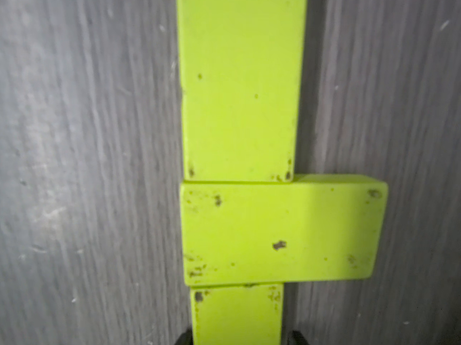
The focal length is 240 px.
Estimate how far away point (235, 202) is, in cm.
6.6
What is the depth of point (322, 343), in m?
0.097
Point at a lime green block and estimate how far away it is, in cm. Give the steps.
Position in the image: (239, 29)
Endpoints: (181, 85), (299, 85)
Span in pixels = 299 - 181 = 118 px
True span ≈ 2.9 cm
Depth = focal length × true span / span in pixels = 240 × 2.9 / 118 = 5.9 cm
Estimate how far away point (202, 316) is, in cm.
7.5
